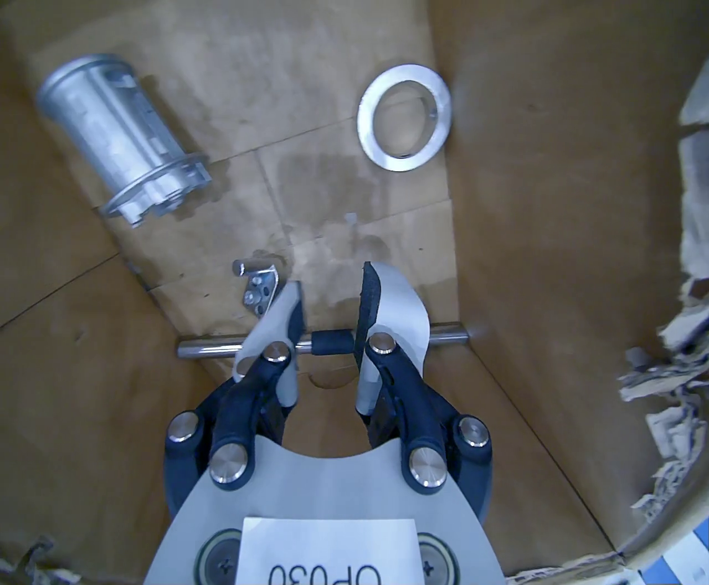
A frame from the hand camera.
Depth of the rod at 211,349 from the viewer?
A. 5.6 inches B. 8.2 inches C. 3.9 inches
B.
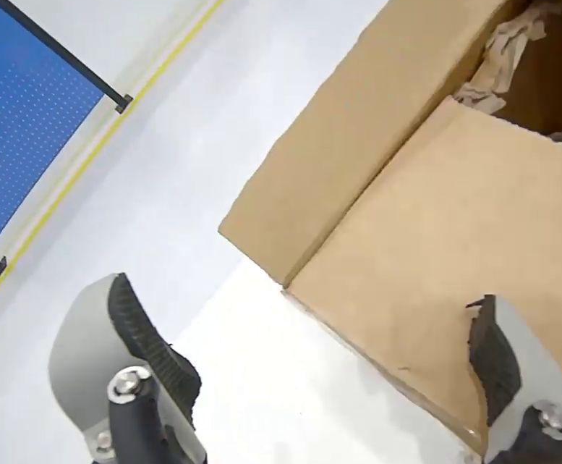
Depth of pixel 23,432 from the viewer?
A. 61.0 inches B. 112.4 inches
A.
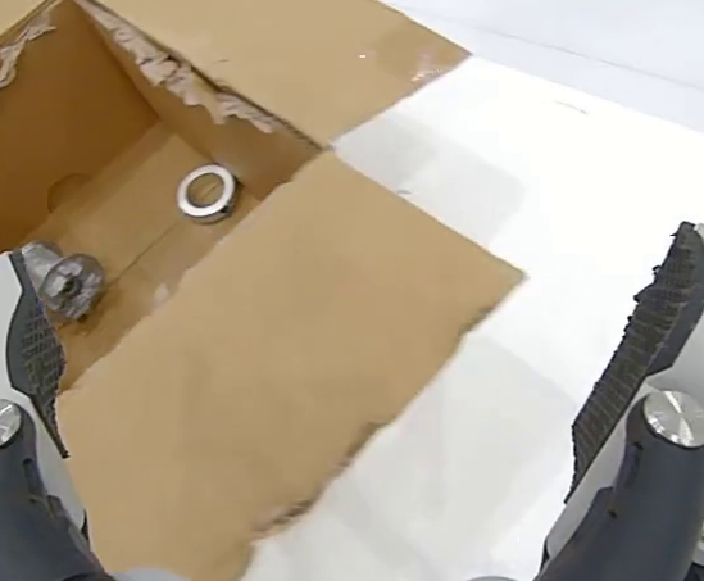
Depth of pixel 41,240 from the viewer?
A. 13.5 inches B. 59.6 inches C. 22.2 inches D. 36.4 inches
C.
